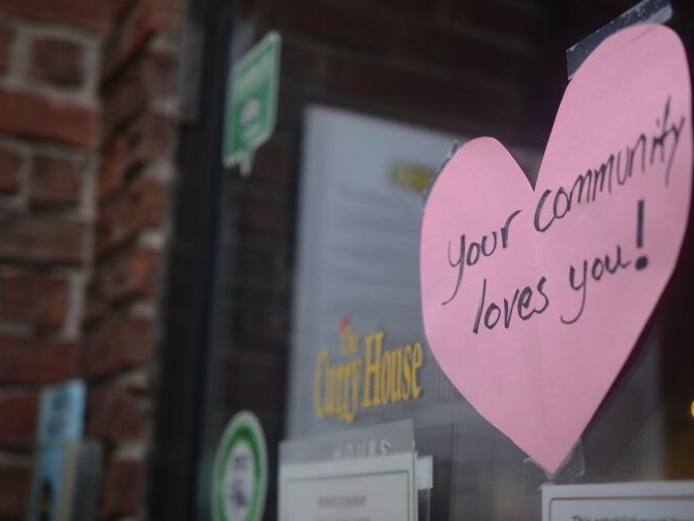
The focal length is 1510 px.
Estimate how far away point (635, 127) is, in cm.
87.5
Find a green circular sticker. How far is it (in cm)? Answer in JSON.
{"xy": [240, 471], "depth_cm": 127.5}
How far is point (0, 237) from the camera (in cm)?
155.2
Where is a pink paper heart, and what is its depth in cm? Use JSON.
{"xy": [538, 251], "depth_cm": 93.4}
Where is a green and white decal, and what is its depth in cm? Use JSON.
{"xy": [251, 102], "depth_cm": 138.8}
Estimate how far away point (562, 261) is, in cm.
91.7
